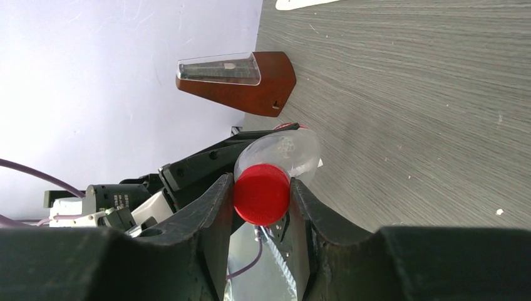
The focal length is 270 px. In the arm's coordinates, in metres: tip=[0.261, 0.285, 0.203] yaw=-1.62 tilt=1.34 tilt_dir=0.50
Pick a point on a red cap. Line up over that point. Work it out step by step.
Red cap: at (262, 183)
Where the gripper would land: (467, 180)
Error right in the image ≈ 0.015 m, after correcting for the viewing angle (in raw pixels, the point is left of the landing spot)
Error up in the image ≈ 0.000 m
Image right, in the arm's axes = (cos(yaw), sin(yaw)) = (cos(-1.62), sin(-1.62)) = (-0.049, -0.999)
Image up, in the arm's axes = (-sin(yaw), cos(yaw)) = (0.999, -0.049)
Move = error right × image right + error up × image up = 0.015 × (-0.049, -0.999) + 0.000 × (0.999, -0.049) = (-0.001, -0.015) m
New position = tip + move = (0.261, 0.285) + (-0.001, -0.015) = (0.260, 0.270) m
Length of the move = √((-0.001)² + (-0.015)²) = 0.015 m
Lined up before moving (within 0.02 m)? 0.015 < 0.02, so yes
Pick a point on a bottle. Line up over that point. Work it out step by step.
Bottle: at (281, 158)
Where the gripper would land: (467, 180)
Error right in the image ≈ -0.032 m
Error up in the image ≈ 0.016 m
Image right, in the arm's axes = (cos(yaw), sin(yaw)) = (cos(-1.62), sin(-1.62)) = (-0.049, -0.999)
Image up, in the arm's axes = (-sin(yaw), cos(yaw)) = (0.999, -0.049)
Move = error right × image right + error up × image up = -0.032 × (-0.049, -0.999) + 0.016 × (0.999, -0.049) = (0.018, 0.031) m
New position = tip + move = (0.261, 0.285) + (0.018, 0.031) = (0.279, 0.316) m
Length of the move = √(0.018² + 0.031²) = 0.036 m
Lined up before moving (within 0.02 m)? 0.036 ≥ 0.02, so no
